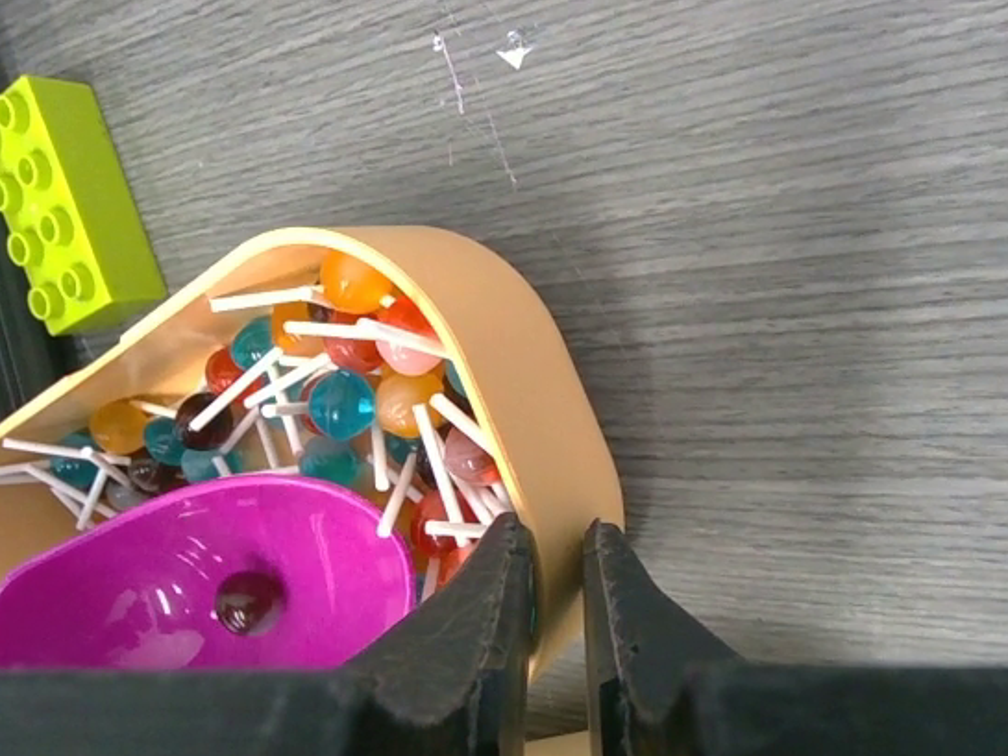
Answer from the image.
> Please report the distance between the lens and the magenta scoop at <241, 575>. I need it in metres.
0.195 m
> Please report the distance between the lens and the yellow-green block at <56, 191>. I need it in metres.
0.216 m
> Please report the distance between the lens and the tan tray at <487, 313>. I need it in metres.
0.143 m
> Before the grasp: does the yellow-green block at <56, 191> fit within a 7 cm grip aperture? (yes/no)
yes
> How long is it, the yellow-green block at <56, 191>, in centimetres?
6.8 cm
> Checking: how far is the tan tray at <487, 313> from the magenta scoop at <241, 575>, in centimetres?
10.0 cm
